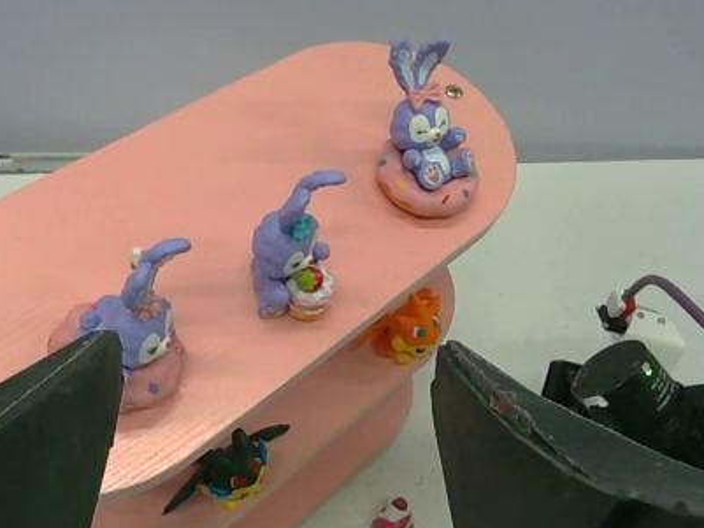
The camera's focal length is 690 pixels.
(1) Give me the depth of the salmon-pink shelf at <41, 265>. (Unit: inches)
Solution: 13.6
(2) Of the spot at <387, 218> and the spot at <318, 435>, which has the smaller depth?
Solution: spot at <387, 218>
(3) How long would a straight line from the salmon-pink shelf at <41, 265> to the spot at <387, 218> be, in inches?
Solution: 7.6
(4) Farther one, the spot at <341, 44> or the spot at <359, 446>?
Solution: spot at <359, 446>
